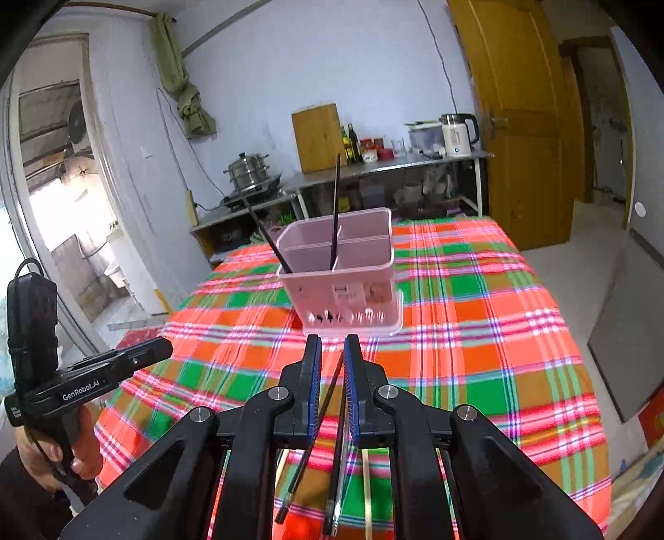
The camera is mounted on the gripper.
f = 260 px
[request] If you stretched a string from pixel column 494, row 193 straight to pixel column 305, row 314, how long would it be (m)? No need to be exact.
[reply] 1.50 metres
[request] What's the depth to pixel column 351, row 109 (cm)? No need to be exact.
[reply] 143 centimetres
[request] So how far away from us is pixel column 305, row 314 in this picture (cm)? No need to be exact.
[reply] 36 centimetres
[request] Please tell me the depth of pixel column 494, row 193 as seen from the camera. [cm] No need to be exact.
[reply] 127 centimetres
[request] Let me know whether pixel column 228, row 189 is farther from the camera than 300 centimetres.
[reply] No
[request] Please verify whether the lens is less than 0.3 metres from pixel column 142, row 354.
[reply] Yes
